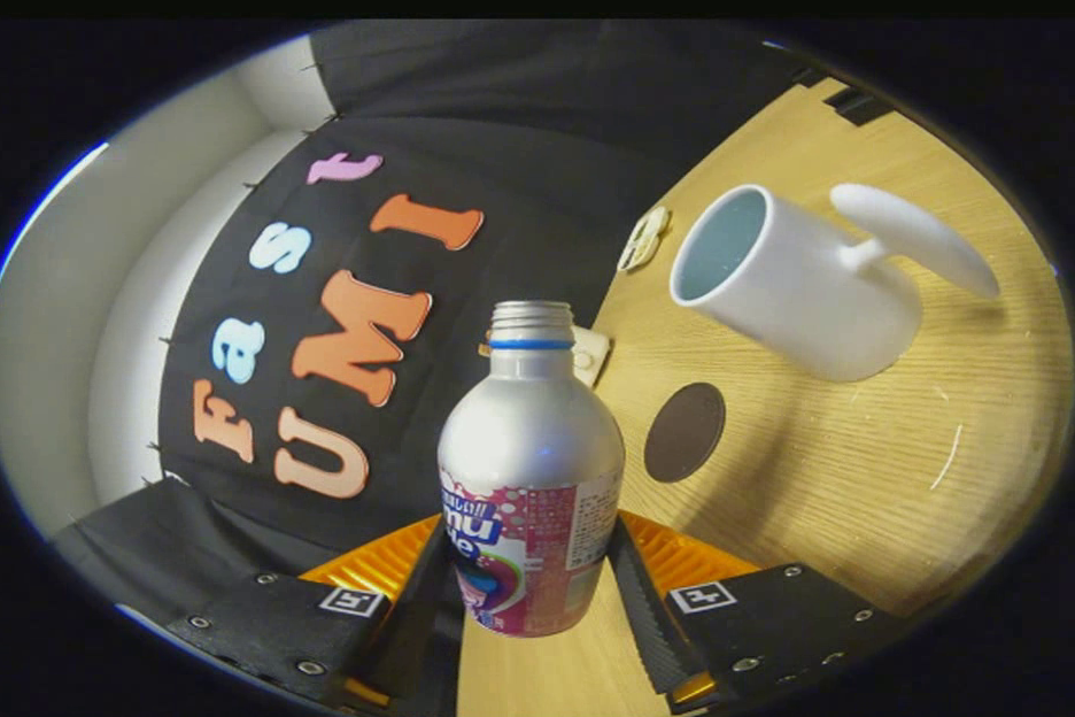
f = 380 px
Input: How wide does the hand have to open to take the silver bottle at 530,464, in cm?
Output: 5.7
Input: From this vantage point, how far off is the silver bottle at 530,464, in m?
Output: 0.100
